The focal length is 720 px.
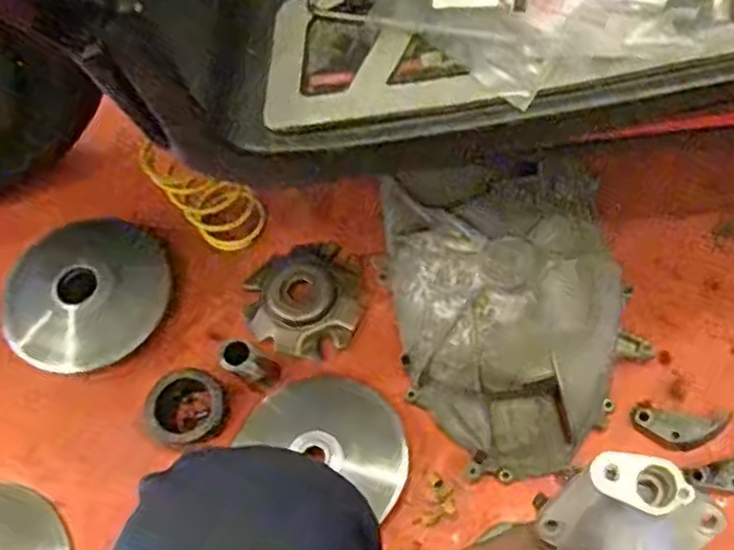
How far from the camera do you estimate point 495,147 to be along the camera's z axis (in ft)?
2.219

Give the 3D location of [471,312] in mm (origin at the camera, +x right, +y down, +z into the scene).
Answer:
(89, 32, 606)

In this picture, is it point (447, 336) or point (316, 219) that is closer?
point (447, 336)

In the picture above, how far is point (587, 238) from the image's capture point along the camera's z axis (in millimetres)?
629

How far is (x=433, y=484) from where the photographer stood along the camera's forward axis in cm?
62.3

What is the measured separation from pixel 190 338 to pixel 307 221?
0.166 meters

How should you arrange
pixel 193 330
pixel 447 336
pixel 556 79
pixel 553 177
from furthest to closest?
pixel 193 330 > pixel 553 177 > pixel 447 336 > pixel 556 79

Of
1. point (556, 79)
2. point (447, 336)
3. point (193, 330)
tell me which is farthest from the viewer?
point (193, 330)

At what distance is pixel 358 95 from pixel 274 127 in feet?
0.148

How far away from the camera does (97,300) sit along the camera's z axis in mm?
763

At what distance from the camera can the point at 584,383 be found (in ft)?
1.975

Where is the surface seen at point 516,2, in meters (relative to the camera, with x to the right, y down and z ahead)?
(0.075, -0.133, 0.365)

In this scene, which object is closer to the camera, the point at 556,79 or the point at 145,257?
the point at 556,79

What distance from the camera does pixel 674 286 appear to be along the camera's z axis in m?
0.658

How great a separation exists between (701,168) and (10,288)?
0.677 meters

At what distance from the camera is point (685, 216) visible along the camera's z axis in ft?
2.214

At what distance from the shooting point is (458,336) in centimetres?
60.8

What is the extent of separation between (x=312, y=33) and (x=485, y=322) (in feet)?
0.928

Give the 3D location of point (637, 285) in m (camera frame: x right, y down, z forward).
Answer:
(0.261, 0.008, 0.662)

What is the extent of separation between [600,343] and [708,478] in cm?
15.2

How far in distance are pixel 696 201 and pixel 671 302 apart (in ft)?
0.349

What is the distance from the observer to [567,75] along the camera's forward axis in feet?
1.174

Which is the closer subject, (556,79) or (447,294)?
(556,79)
